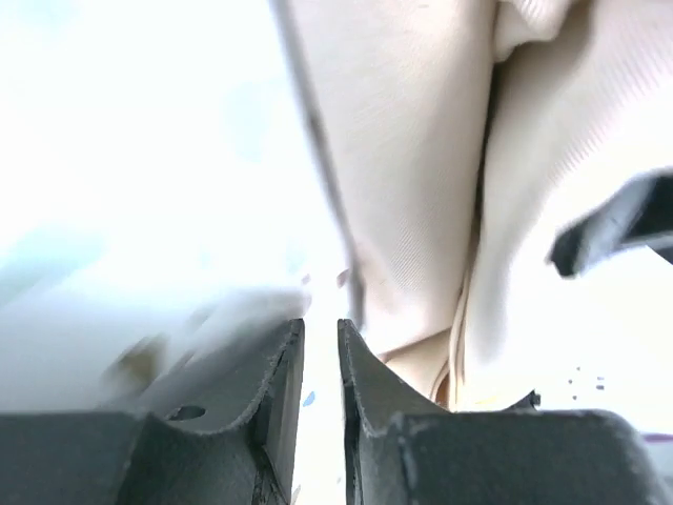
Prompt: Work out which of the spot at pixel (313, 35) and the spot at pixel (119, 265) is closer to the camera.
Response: The spot at pixel (119, 265).

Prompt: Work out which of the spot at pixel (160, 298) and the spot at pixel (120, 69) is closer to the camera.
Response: The spot at pixel (120, 69).

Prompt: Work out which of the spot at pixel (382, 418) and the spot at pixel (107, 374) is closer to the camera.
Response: The spot at pixel (382, 418).

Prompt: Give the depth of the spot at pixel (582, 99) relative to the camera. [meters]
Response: Roughly 0.084 m.

